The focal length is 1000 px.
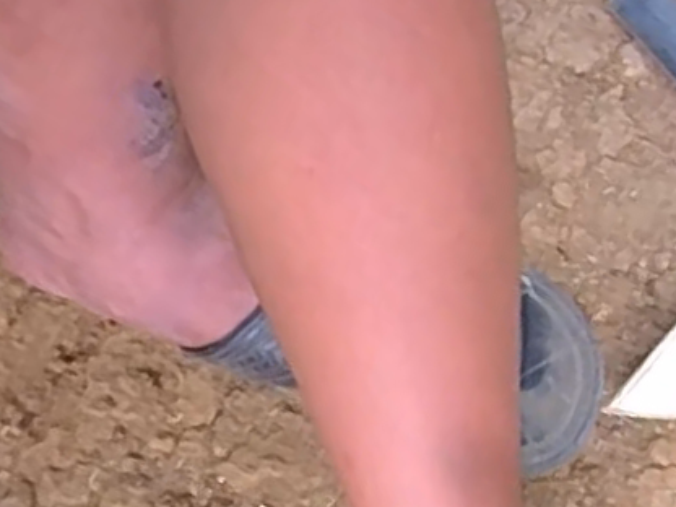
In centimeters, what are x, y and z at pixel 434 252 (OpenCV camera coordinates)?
(2.6, 0.0, 26.0)

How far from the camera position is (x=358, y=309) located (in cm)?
26.4

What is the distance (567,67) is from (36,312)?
12.17 inches

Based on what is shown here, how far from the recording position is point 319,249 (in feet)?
0.861

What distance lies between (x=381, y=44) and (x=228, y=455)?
280mm

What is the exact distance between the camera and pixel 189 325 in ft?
1.464

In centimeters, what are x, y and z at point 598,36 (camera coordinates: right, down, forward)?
(14.6, -12.1, 55.1)

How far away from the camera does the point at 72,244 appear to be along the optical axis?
1.454 ft

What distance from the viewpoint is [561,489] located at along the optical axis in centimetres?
42.7

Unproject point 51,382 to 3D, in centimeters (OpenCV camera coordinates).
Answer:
(-13.7, 6.5, 51.7)

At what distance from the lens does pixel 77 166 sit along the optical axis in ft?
1.362

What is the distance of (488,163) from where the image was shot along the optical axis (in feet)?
0.860

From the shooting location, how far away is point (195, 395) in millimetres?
496

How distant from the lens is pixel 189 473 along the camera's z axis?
47.5 cm
